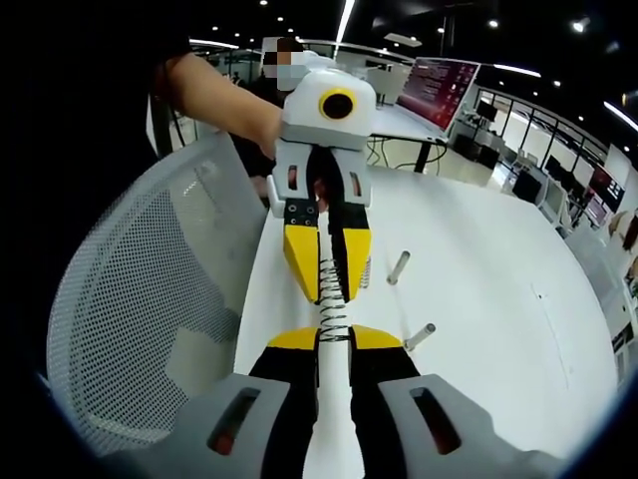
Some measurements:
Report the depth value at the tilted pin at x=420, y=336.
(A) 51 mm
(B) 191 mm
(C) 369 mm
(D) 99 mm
(B)
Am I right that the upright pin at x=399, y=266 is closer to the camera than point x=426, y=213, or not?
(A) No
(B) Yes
(B)
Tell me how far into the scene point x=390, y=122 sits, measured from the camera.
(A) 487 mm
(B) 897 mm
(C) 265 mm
(A)
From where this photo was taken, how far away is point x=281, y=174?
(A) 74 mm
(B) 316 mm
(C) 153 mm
(C)
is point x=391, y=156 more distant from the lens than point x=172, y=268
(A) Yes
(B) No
(A)
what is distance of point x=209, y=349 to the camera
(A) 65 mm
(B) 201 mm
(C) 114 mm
(B)
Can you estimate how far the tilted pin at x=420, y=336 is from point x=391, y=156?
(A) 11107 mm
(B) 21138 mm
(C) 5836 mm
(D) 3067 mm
(D)
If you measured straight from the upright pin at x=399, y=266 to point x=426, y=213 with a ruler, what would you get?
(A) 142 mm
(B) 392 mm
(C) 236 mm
(C)
